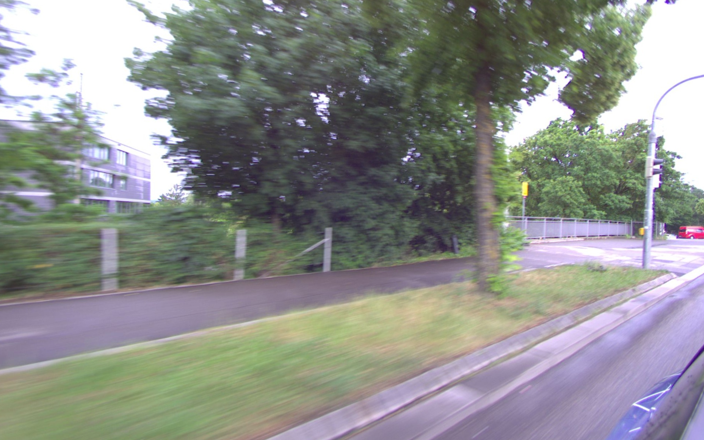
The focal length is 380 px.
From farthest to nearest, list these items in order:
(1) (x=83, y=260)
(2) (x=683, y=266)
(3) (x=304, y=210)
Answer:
(2) (x=683, y=266), (3) (x=304, y=210), (1) (x=83, y=260)

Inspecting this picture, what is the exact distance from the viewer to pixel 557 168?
113ft

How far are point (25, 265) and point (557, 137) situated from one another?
125 feet

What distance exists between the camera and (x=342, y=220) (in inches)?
444

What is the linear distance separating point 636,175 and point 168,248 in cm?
3659

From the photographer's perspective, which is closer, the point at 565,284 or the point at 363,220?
the point at 565,284

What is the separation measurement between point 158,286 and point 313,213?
176 inches

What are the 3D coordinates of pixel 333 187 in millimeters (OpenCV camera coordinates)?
(-522, -893, 10572)

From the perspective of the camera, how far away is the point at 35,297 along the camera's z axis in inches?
235

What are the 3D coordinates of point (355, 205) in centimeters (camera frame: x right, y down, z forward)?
(7, -38, 1000)

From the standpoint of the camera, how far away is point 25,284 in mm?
6617

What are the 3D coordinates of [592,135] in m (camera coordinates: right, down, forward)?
(21.75, -7.36, 34.63)

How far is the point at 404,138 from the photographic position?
34.2 ft

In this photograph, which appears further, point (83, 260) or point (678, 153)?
point (678, 153)

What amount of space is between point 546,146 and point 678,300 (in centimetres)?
3072

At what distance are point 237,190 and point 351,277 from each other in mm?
5252

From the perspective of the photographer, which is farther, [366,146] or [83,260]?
[366,146]

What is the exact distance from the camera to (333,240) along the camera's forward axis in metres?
11.2

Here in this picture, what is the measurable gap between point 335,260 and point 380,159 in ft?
9.87

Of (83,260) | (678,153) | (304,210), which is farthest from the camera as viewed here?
(678,153)

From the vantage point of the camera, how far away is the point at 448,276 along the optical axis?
8.73 metres

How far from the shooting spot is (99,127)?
14050 mm

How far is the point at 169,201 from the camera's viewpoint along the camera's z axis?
801 cm
